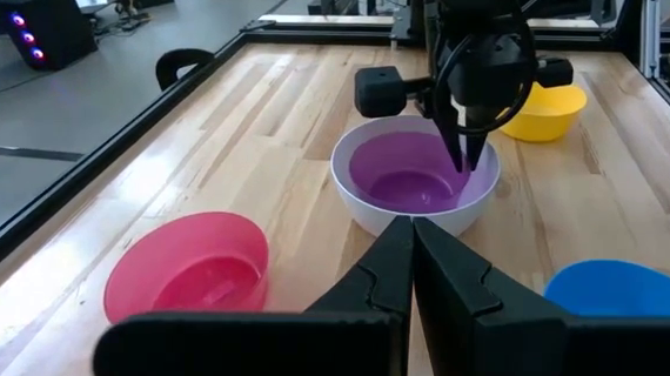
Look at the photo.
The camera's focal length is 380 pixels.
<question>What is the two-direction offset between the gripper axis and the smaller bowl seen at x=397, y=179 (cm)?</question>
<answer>In gripper coordinates, pointing the fingers straight at the smaller bowl seen at x=397, y=179 calls for a shift of 1.5 centimetres right and 10.1 centimetres down.</answer>
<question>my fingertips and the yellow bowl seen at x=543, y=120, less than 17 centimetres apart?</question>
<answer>no</answer>
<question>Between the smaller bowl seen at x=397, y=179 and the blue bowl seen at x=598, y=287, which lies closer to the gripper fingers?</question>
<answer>For the smaller bowl seen at x=397, y=179 versus the blue bowl seen at x=598, y=287, the item nearer the tool tip is the blue bowl.</answer>
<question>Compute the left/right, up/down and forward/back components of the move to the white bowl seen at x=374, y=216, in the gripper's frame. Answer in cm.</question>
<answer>The hand-frame displacement from the fingertips to the white bowl seen at x=374, y=216 is 1.2 centimetres left, 9.8 centimetres down and 21.0 centimetres forward.</answer>
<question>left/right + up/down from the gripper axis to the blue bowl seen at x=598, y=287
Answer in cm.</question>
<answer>In the gripper's frame, pointing the fingers straight at the blue bowl seen at x=598, y=287 calls for a shift of 16.2 centimetres right and 12.8 centimetres down.</answer>
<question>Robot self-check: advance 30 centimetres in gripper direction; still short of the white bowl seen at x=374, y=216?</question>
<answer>no</answer>
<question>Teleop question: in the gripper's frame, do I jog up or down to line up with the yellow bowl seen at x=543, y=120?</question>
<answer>In the tool frame, pointing straight at the yellow bowl seen at x=543, y=120 requires the gripper to move down.</answer>
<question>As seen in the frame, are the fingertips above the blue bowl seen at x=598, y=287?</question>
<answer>Yes.</answer>
